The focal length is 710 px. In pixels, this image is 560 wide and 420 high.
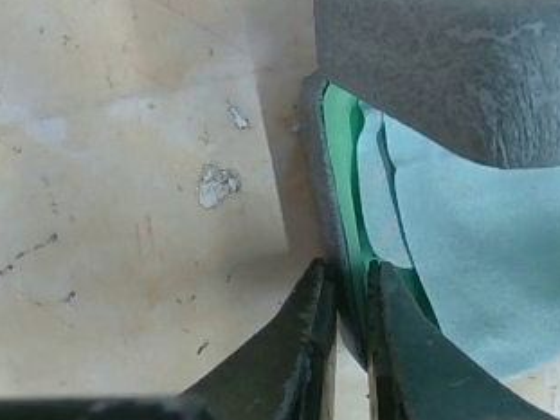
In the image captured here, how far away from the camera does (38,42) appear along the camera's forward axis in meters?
0.14

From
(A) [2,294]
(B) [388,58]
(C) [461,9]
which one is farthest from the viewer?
(A) [2,294]

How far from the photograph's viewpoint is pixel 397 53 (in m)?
0.10

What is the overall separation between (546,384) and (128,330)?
0.10m

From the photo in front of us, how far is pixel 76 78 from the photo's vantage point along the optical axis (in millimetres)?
138

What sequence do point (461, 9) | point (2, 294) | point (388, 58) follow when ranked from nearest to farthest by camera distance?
point (461, 9) < point (388, 58) < point (2, 294)

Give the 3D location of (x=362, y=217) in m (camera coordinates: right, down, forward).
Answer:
(0.017, 0.001, 0.146)

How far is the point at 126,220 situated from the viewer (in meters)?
0.14

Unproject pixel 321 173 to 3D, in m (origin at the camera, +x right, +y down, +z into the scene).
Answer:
(0.009, -0.008, 0.147)

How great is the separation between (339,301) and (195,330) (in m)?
0.03

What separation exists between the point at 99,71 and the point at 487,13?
0.09m

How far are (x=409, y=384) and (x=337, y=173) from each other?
0.221 feet

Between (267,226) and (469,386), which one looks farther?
(267,226)

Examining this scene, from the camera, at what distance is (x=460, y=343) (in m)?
0.15

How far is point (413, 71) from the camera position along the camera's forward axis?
0.09 m

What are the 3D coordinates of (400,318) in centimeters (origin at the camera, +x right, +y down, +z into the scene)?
(1.9, 1.7, 11.0)

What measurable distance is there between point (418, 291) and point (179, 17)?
0.244 ft

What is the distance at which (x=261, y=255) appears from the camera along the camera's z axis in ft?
0.49

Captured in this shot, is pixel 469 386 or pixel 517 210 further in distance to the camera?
pixel 517 210

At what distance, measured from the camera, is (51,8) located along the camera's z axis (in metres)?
0.14

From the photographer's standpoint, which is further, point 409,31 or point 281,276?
point 281,276

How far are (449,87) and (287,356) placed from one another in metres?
0.04

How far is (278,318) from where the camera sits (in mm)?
113
